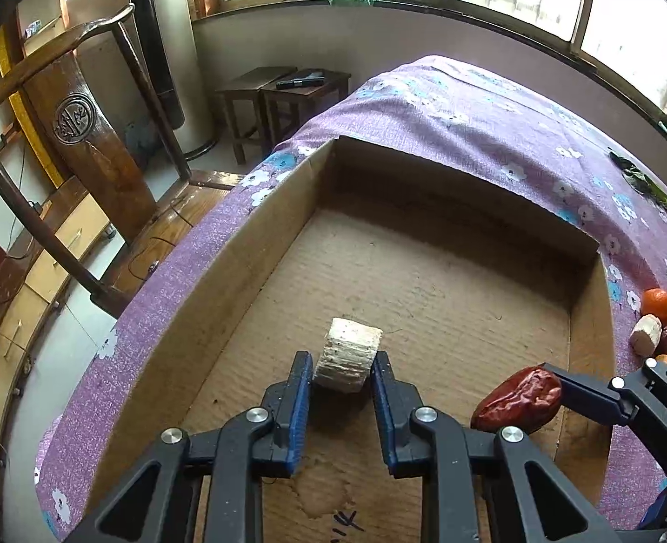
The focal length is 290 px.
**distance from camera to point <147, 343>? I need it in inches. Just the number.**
5.3

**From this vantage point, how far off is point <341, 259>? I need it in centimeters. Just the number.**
16.5

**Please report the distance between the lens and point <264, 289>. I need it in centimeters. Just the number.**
15.3

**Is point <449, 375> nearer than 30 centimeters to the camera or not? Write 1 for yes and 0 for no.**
1

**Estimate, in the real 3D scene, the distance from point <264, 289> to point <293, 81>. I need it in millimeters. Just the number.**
1215

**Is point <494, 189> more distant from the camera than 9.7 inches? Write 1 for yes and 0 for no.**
0

